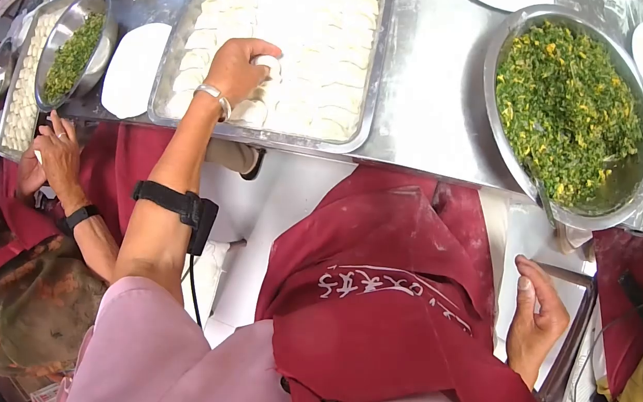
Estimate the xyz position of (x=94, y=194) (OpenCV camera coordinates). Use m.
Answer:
(-0.467, -0.014, 0.540)

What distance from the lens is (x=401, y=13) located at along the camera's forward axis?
39.6 cm

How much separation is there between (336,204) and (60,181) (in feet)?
1.544

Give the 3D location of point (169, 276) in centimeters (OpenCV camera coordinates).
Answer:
(-14.9, 7.4, 28.4)

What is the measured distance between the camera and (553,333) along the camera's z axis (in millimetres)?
248

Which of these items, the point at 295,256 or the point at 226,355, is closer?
the point at 226,355

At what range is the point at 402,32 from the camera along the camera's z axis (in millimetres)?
399

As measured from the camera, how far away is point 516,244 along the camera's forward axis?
0.950 metres

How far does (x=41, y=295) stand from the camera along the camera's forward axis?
1.044ft

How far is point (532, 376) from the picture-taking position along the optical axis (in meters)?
0.262

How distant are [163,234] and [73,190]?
0.318m

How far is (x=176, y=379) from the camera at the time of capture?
154 millimetres

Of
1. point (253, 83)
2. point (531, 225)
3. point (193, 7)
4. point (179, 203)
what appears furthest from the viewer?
point (531, 225)

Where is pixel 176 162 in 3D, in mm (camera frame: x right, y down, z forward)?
(-145, -38, 297)

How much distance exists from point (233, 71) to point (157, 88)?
0.192 meters

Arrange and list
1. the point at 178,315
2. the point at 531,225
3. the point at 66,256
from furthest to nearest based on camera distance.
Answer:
the point at 531,225 > the point at 66,256 > the point at 178,315

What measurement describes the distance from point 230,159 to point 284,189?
231 mm

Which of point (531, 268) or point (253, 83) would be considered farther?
point (253, 83)

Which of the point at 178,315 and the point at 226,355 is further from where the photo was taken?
the point at 178,315

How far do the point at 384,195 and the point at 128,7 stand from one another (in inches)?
25.88

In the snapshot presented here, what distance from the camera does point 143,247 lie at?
0.864 feet

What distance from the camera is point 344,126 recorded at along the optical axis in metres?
0.393

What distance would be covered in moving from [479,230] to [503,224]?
5.4 cm
